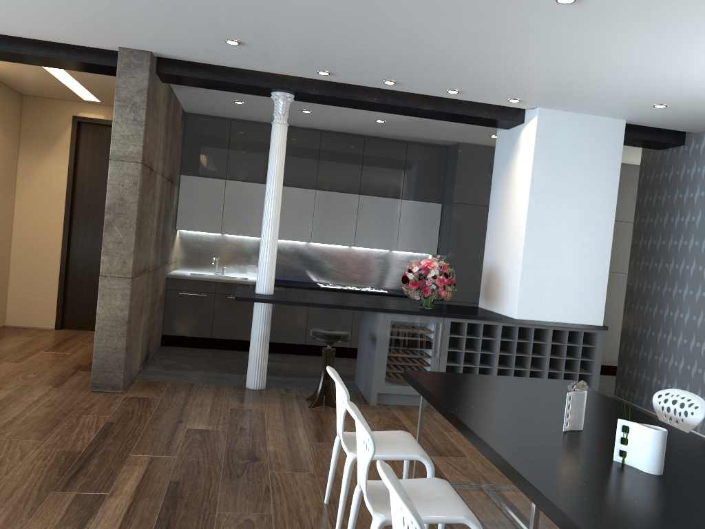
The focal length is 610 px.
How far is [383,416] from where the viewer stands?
5475 millimetres

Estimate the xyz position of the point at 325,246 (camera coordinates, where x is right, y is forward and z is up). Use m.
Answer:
(-0.39, 8.69, 0.25)

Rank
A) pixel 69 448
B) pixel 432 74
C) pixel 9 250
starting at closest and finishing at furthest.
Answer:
1. pixel 69 448
2. pixel 432 74
3. pixel 9 250

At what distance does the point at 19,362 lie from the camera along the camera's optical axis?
6120 millimetres

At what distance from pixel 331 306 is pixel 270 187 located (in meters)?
1.31

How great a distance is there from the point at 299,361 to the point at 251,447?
3.16m

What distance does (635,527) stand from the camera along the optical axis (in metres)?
1.88

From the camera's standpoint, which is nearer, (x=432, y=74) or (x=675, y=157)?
(x=432, y=74)

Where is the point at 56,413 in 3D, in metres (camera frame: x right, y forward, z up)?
(-2.27, 4.67, -1.14)

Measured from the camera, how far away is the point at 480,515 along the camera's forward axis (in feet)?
11.8

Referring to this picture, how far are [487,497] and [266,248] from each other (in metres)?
3.13

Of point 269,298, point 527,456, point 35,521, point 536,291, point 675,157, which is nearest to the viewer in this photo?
point 527,456

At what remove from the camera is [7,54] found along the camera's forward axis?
547 cm

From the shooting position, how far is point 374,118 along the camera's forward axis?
7.14 metres

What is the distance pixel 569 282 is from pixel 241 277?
4.32 metres

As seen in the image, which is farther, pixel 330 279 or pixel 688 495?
pixel 330 279

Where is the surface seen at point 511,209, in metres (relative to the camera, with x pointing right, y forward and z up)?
(1.64, 6.30, 0.57)

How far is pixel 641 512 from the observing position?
2.01 metres

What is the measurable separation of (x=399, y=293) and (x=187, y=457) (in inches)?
178

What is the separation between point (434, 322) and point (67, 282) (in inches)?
201

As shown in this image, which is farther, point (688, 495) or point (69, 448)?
point (69, 448)

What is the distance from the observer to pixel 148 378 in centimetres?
600

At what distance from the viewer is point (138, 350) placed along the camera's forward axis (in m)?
6.05
